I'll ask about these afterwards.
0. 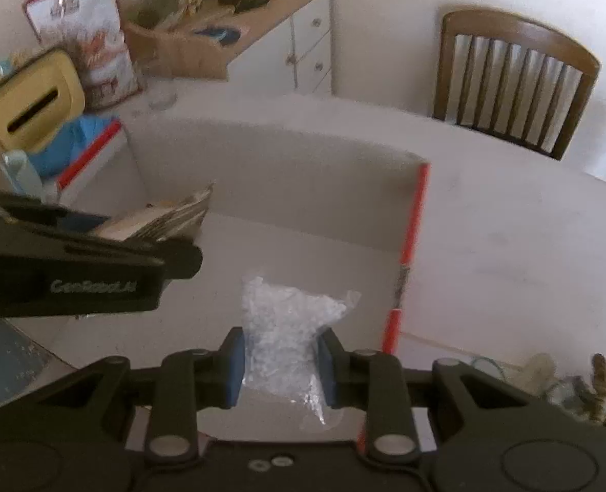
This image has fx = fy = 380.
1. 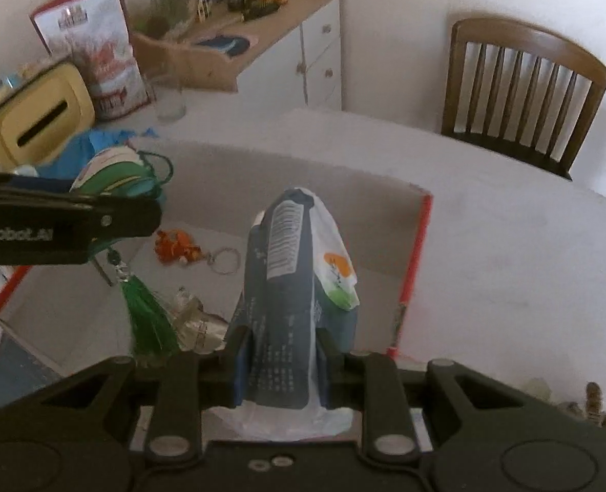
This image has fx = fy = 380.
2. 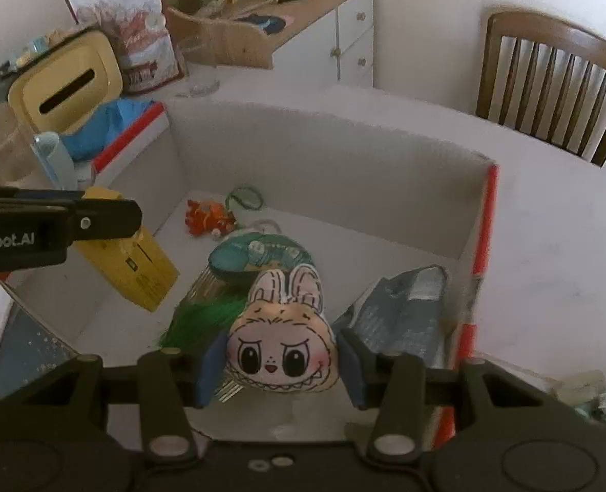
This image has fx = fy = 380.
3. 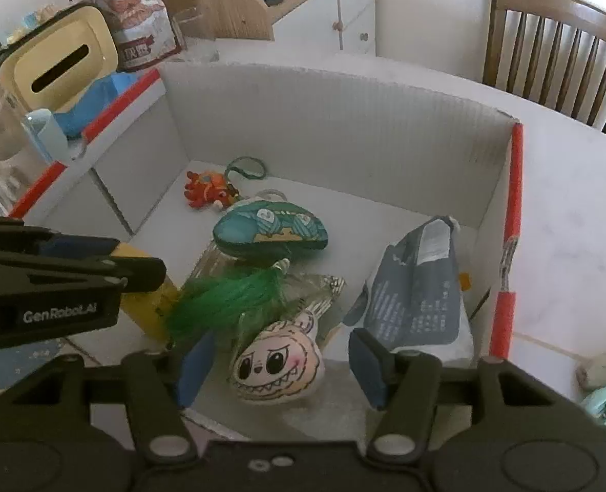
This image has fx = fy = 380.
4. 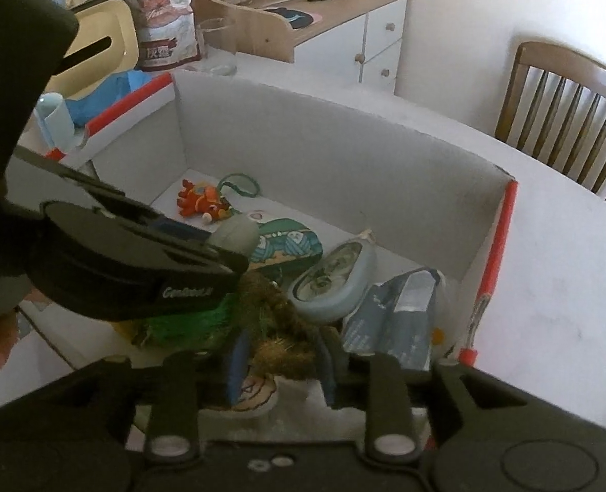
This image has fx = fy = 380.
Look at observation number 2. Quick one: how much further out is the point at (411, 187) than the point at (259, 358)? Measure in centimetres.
About 14.7 centimeters
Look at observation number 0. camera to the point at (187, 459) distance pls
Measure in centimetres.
About 5.2 centimeters
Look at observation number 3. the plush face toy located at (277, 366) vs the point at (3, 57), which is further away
The point at (3, 57)
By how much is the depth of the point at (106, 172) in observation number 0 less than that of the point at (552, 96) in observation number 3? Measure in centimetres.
52.1 centimeters
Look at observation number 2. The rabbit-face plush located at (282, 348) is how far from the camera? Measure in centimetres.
About 12.3 centimeters
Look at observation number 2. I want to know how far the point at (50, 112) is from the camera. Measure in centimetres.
About 40.3 centimeters
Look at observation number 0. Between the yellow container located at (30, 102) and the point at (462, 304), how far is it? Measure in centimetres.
About 58.1 centimeters
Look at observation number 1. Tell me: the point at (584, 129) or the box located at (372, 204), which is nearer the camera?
The box located at (372, 204)
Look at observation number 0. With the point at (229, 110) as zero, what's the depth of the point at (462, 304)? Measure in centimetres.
About -19.9 centimeters
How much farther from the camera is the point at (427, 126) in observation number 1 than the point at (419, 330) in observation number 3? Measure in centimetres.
99.2 centimeters
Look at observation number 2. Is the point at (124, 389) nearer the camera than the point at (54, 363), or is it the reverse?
The point at (124, 389)
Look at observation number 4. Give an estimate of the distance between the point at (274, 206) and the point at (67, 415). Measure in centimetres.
About 28.1 centimeters
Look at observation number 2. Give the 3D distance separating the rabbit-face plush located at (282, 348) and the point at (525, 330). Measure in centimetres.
About 23.5 centimeters
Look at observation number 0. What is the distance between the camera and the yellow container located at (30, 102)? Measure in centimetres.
About 40.5 centimeters
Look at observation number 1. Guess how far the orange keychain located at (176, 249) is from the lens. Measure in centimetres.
About 36.1 centimeters
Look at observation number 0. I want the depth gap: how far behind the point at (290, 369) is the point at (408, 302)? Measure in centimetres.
About 17.4 centimeters
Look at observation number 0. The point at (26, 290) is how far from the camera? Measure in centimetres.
About 8.9 centimeters
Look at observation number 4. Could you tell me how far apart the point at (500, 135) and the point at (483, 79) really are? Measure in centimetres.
About 17.5 centimeters
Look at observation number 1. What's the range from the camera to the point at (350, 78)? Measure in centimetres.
About 113.6 centimeters
